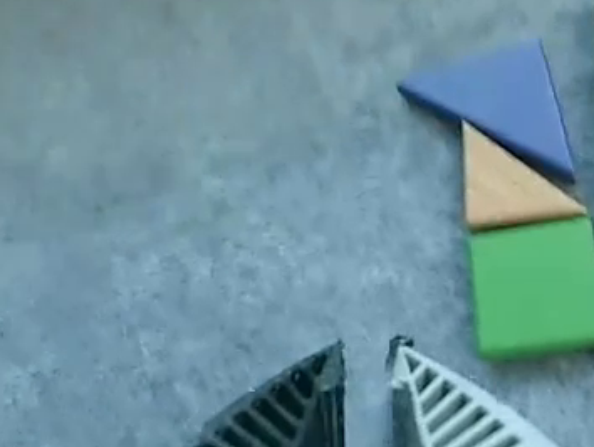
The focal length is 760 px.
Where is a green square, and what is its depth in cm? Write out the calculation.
Location: (536, 276)
Opposite edges: (528, 226), (546, 354)
Apparent size = sqrt((546 - 528)^2 + (354 - 226)^2) = 129 px
True size ≈ 3.6 cm
Distance from the camera = focal length * true size / apparent size = 760 * 3.6 / 129 = 21.2 cm
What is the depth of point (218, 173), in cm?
25.9
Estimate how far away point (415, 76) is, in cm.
23.9
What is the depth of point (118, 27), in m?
0.296
